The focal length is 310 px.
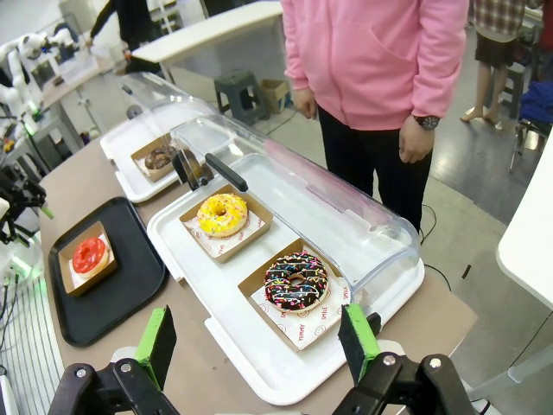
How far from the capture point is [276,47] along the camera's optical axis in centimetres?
374.2

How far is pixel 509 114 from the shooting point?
2038 millimetres

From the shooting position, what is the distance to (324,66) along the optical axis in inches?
28.09

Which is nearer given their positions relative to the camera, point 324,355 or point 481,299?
point 324,355

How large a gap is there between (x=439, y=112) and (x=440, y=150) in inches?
59.65

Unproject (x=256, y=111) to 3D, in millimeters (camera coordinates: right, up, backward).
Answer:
(-186, 906, -2693)

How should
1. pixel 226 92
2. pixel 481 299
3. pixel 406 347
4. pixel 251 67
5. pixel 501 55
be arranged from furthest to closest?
pixel 251 67, pixel 226 92, pixel 501 55, pixel 481 299, pixel 406 347

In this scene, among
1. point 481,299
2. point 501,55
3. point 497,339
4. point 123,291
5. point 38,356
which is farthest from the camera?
point 501,55

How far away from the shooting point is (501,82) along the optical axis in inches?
67.01

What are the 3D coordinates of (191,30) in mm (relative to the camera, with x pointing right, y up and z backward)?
(-585, 1249, -1834)

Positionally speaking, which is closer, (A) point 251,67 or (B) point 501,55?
(B) point 501,55

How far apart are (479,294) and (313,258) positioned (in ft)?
3.975

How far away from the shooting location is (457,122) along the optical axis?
2.096 metres

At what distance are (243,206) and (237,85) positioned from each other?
86.98 inches

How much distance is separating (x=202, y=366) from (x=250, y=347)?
0.080 m

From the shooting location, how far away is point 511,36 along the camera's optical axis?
4.455 ft

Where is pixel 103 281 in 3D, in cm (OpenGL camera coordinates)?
(-35.4, -13.8, -56.1)

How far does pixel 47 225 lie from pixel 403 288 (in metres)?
0.912

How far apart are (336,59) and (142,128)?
2.172 ft

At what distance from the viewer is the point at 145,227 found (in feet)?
2.069

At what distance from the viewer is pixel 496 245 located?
4.453 ft

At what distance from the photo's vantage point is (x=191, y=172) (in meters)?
0.620

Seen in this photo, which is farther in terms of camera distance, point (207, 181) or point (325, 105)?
point (325, 105)
